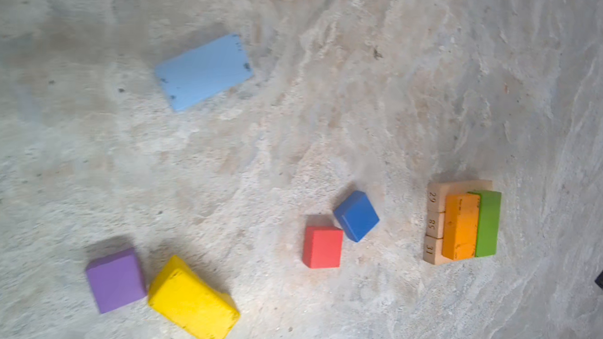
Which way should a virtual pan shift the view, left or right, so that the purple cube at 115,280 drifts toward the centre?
left
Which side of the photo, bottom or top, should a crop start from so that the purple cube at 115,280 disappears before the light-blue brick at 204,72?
bottom
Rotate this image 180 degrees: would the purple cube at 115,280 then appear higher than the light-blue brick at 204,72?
yes
